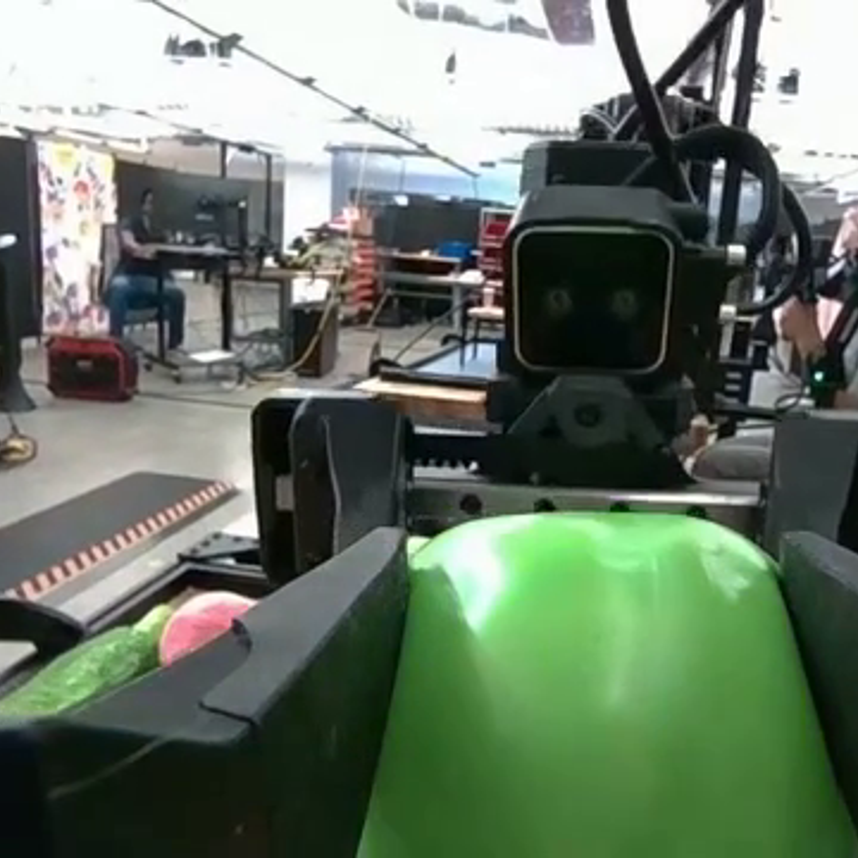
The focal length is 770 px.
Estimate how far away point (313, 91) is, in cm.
522.2
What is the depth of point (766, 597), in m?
0.101
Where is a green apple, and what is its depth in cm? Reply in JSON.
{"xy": [606, 694], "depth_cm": 8.6}
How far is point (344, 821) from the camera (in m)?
0.081
